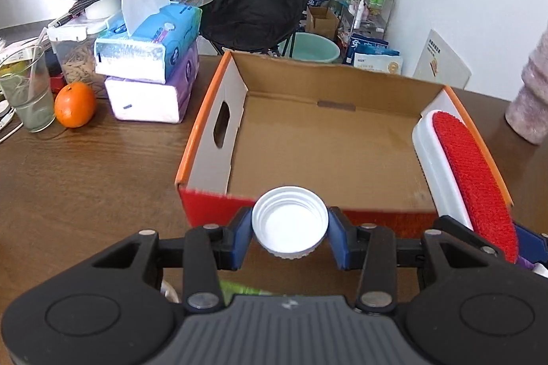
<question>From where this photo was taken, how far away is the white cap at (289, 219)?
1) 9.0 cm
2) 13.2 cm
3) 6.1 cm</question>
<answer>2</answer>
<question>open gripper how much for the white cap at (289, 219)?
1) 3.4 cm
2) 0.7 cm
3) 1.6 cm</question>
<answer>1</answer>
